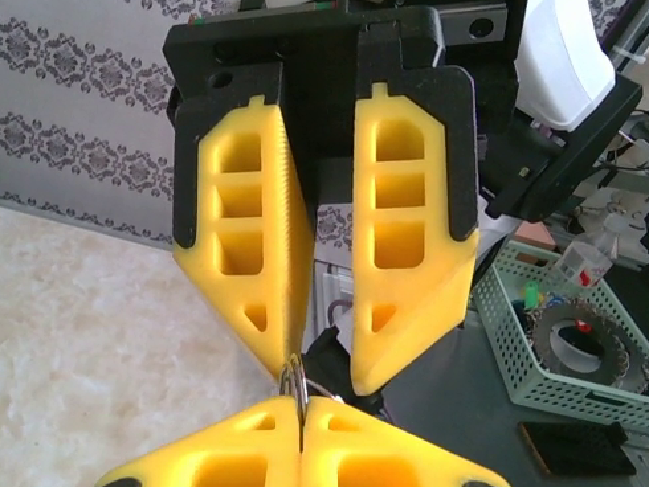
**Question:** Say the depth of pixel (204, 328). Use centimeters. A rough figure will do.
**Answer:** 67

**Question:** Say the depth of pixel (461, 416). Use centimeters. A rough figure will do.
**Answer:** 71

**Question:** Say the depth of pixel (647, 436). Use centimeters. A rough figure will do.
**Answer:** 79

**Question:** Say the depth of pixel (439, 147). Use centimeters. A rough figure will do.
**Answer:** 11

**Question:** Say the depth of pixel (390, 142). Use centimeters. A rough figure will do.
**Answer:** 12

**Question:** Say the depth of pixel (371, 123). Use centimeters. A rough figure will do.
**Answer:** 12

